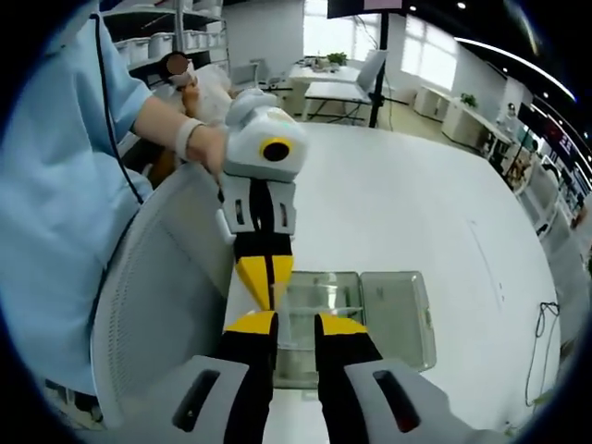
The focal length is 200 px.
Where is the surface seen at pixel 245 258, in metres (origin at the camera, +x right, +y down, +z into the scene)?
(-0.042, 0.026, 0.155)

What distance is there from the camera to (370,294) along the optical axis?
258mm

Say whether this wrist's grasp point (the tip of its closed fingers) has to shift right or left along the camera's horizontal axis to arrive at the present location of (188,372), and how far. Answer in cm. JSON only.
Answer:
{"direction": "left", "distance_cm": 4.0}

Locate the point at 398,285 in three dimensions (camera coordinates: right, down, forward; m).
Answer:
(0.158, 0.092, 0.266)

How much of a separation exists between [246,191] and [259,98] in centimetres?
9.1

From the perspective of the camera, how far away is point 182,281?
0.268 metres

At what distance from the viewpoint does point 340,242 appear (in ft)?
1.146

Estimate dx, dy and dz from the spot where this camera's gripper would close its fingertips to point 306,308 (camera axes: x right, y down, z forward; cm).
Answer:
(1.1, 6.1, 14.9)

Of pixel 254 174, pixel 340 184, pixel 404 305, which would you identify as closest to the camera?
pixel 254 174

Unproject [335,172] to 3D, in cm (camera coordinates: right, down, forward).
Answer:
(9.8, -13.7, 48.0)

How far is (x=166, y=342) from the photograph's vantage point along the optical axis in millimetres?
205

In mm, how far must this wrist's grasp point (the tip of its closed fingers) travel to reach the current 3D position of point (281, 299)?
37

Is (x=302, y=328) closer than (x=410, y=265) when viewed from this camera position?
Yes

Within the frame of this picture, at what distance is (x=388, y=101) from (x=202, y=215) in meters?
4.811

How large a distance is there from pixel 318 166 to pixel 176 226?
0.371m

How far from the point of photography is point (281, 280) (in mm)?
163

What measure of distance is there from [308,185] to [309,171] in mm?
56

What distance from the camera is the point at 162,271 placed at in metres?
0.234

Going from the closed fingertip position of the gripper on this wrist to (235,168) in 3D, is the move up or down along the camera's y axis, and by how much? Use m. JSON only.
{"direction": "up", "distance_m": 0.115}

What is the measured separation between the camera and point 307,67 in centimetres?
239.2

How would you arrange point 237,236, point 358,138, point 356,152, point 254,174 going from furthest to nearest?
point 358,138 > point 356,152 > point 254,174 > point 237,236

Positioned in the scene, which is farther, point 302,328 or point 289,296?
point 289,296

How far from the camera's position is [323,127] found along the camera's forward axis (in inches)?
26.16

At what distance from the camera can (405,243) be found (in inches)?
13.60

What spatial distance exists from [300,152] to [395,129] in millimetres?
3061

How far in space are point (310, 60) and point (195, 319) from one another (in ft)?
12.778

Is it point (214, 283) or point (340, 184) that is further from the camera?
point (340, 184)
